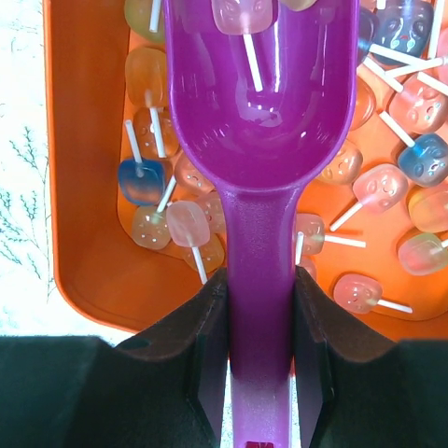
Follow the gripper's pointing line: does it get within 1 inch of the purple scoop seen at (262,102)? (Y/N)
N
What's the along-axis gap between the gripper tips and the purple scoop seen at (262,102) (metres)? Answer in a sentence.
In the gripper's forward direction, the gap from the tips to the purple scoop seen at (262,102) measures 0.032 metres.
